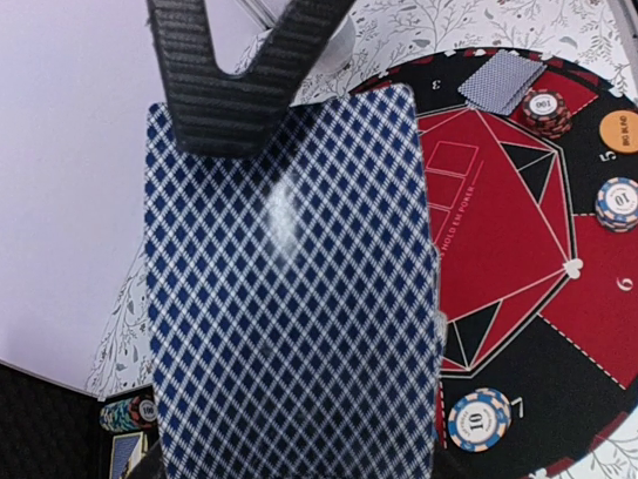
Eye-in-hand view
[request] What's the depth to the point at (x=250, y=244)?
1: 74 mm 2: 147 mm
[reply] 1
[request] Compute the depth of the point at (x=583, y=415) in camera coordinates.
1: 212 mm 2: 89 mm 3: 137 mm
[reply] 1
[request] Could you check if the point at (x=465, y=136) is closer to the camera than 200 mm?
1: No 2: Yes
[reply] 1
[request] Estimate depth: the point at (x=590, y=378).
1: 107 mm 2: 220 mm
[reply] 2
[request] Along the viewing direction, how far away is the point at (x=450, y=423)?
1: 244 mm 2: 163 mm
[reply] 1
[request] Looking at this photo, would you say the point at (x=436, y=159) is nearer to the camera than the point at (x=545, y=423)?
1: No 2: Yes
[reply] 1
